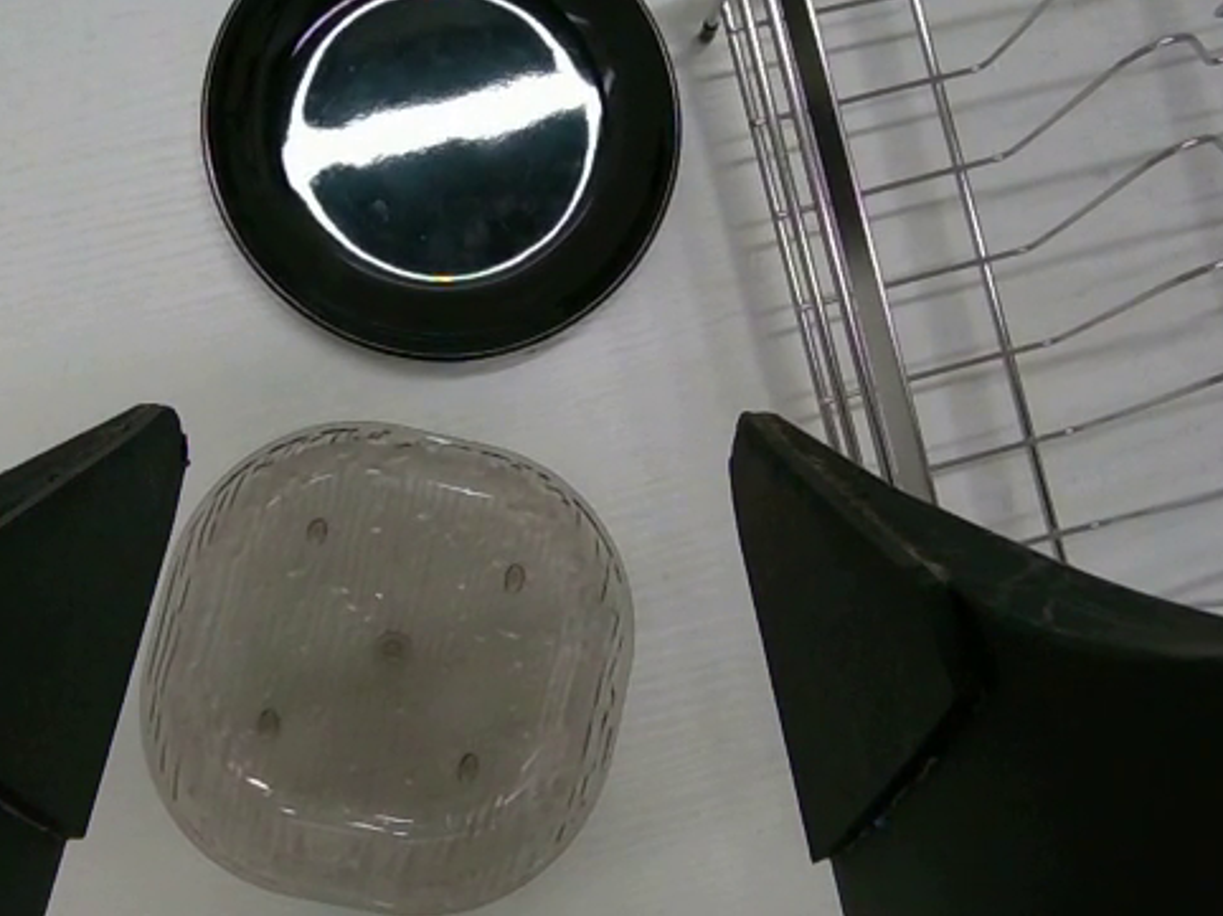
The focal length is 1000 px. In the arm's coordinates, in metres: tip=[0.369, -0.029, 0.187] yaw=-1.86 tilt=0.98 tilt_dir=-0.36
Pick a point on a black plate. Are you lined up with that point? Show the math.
Black plate: at (445, 107)
Where the gripper would land, going straight down: (414, 422)
Error right in the picture ≈ 0.009 m
Error up in the picture ≈ 0.101 m
Picture right, in the arm's axes = (cos(yaw), sin(yaw)) = (cos(-1.86), sin(-1.86)) = (-0.285, -0.958)
Picture up, in the arm's axes = (-sin(yaw), cos(yaw)) = (0.958, -0.285)
Move = error right × picture right + error up × picture up = 0.009 × (-0.285, -0.958) + 0.101 × (0.958, -0.285) = (0.094, -0.037) m
New position = tip + move = (0.369, -0.029) + (0.094, -0.037) = (0.463, -0.066) m
Length of the move = √(0.094² + (-0.037)²) = 0.101 m
Lined up (within 0.02 m)? 0.101 ≥ 0.02, so no
